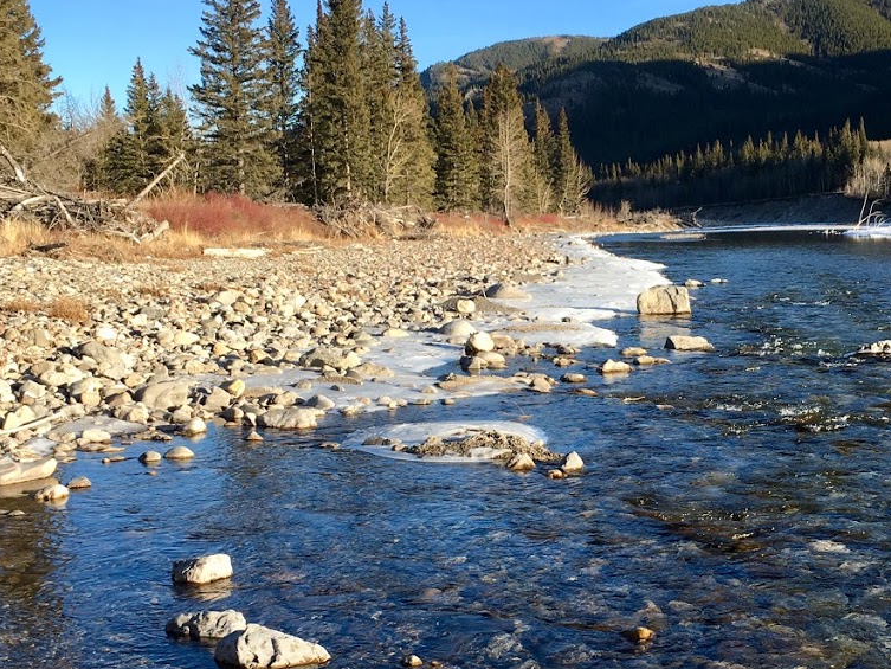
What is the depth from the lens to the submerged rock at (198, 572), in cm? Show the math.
Opposite edges: (171, 578), (232, 565)
Real size across the view ~ 38.2 cm
Size in pixels = sqrt((232 - 171)**2 + (578 - 565)**2) = 62 px
Focal length ~ 920 px
Distance = focal length * real size / size in pixels = 920 * 38.2 / 62 = 566.8 cm
